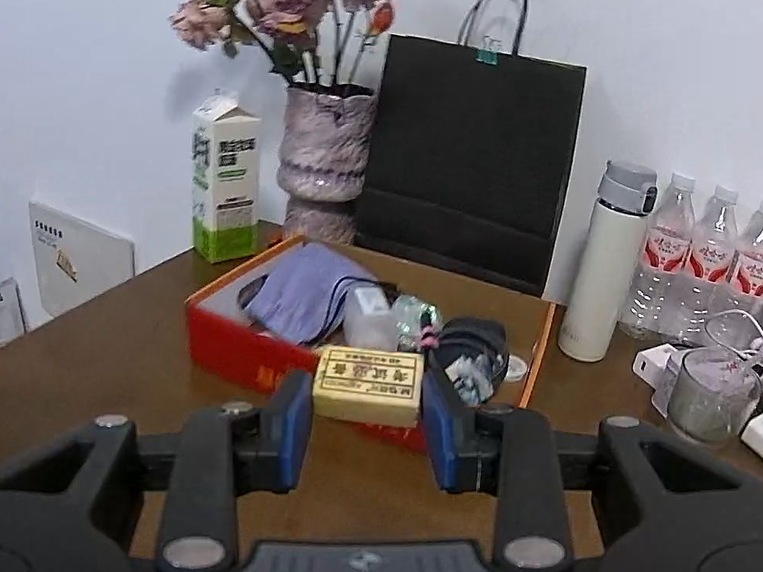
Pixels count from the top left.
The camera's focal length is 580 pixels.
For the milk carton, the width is 3.5 inches.
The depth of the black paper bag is 26.4 inches.
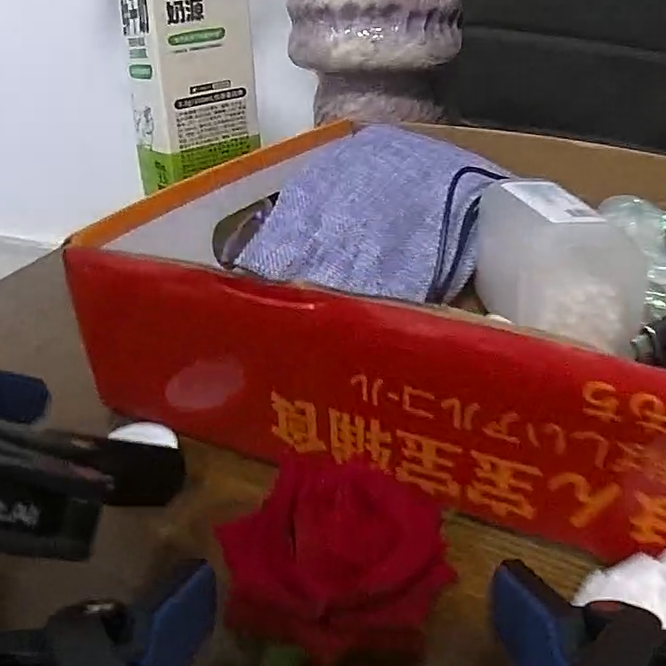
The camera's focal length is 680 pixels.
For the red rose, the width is 2.1 inches.
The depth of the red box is 6.5 inches.
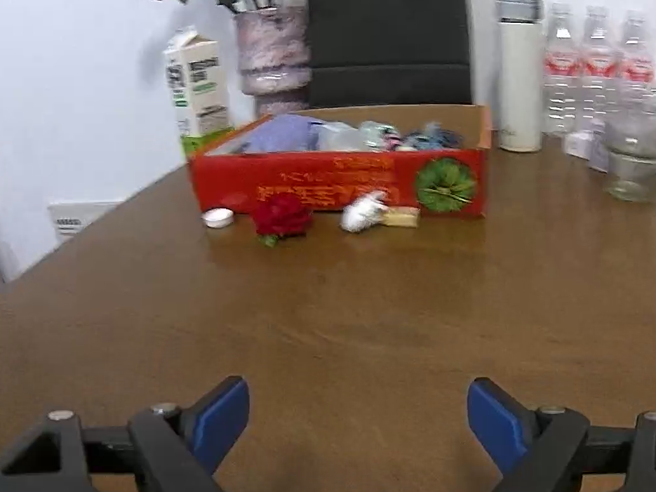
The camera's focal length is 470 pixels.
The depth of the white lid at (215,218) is 19.6 inches.
